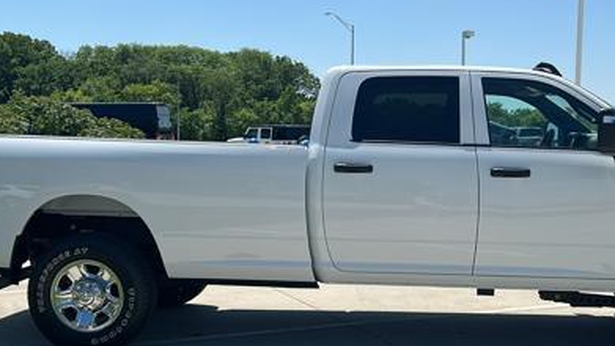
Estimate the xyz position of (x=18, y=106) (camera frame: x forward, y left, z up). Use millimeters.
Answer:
(18567, 6220, 1428)

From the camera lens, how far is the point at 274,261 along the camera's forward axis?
19.7 ft

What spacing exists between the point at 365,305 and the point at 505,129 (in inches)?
107

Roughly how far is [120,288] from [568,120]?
3.47 m

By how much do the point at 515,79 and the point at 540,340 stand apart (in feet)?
7.17

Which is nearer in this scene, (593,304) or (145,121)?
(593,304)

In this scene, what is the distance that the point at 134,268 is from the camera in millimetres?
6050

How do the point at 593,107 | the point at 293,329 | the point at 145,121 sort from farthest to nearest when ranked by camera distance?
the point at 145,121, the point at 293,329, the point at 593,107

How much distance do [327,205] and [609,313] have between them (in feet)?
11.5

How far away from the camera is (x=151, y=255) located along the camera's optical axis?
20.9ft

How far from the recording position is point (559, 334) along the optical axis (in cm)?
684

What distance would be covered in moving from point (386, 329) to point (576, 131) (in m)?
2.36

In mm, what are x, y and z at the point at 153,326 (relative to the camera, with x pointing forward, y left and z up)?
(7186, 1317, -1318)

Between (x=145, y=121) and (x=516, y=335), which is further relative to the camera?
(x=145, y=121)

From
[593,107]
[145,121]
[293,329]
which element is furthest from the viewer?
[145,121]

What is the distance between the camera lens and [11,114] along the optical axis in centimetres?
1779

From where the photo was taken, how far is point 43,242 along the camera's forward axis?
646 cm

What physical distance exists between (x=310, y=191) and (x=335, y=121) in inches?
22.0

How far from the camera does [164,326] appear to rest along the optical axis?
7190 millimetres

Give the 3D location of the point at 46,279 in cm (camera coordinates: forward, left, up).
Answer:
(611, 187, -77)

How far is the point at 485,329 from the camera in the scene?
22.9ft

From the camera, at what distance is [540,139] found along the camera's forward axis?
5.87 metres
